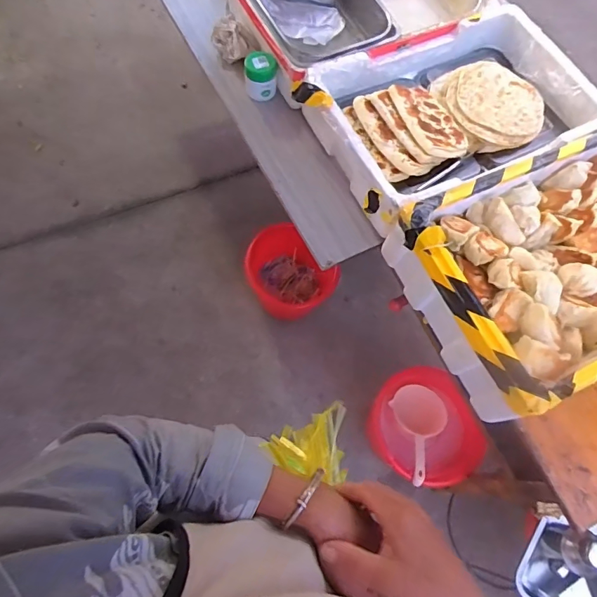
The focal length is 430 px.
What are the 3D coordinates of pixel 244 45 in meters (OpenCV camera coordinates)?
(-0.136, -0.640, 1.093)

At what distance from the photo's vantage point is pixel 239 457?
40.6 centimetres

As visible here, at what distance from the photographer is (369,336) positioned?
160.5cm

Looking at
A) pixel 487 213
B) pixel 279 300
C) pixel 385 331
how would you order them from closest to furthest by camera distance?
pixel 487 213 < pixel 279 300 < pixel 385 331

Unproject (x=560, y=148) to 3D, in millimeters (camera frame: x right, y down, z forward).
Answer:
(550, -314, 906)

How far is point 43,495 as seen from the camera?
0.855ft

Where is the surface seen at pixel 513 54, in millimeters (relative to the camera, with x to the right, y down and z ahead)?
(538, -610, 1081)

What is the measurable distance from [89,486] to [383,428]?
1033mm

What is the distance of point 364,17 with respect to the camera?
1.100m

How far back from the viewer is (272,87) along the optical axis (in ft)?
3.390

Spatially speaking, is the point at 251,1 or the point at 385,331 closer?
the point at 251,1

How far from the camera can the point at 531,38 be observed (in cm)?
103.7

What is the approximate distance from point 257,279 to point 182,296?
0.353 metres

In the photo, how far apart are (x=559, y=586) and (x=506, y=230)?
2.642ft

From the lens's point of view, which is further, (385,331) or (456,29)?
(385,331)

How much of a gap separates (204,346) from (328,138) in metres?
0.866

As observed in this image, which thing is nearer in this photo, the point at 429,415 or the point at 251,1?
the point at 251,1

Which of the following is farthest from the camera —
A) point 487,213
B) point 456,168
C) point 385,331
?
point 385,331

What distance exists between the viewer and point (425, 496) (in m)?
1.404

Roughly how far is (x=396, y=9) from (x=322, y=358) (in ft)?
3.614

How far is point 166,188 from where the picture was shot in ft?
5.625

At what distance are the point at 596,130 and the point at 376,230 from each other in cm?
51.9

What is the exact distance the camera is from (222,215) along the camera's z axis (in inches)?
66.55
